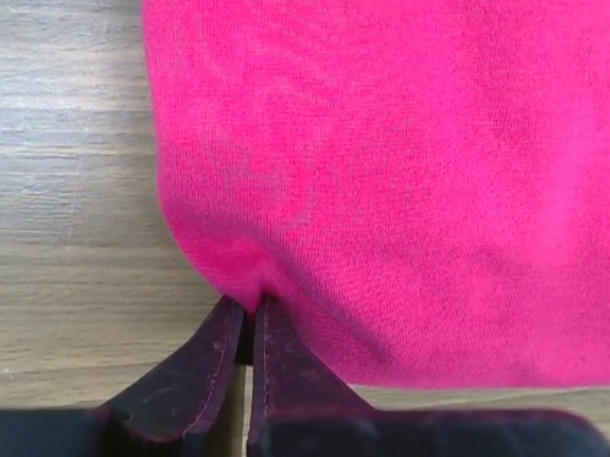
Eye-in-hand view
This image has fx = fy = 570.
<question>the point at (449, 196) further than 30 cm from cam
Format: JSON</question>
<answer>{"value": false}</answer>
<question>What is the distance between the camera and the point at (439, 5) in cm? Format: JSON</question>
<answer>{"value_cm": 11.9}</answer>
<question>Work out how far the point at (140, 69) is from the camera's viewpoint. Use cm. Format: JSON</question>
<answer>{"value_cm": 11.7}</answer>
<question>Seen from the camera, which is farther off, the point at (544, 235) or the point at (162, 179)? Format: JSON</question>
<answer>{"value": "point at (544, 235)"}</answer>
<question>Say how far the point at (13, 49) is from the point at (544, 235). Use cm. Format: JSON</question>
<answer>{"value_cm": 13.0}</answer>
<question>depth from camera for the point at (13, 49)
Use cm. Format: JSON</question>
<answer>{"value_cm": 11.1}</answer>
